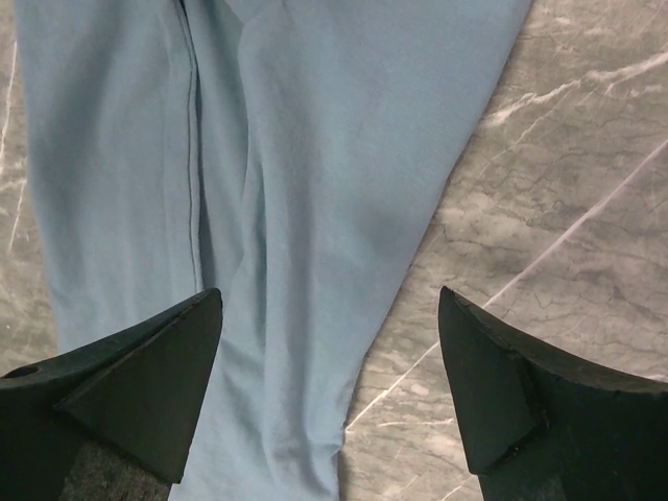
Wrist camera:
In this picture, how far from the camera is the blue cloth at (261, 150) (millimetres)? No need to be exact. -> 212 mm.
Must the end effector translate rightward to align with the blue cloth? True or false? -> False.
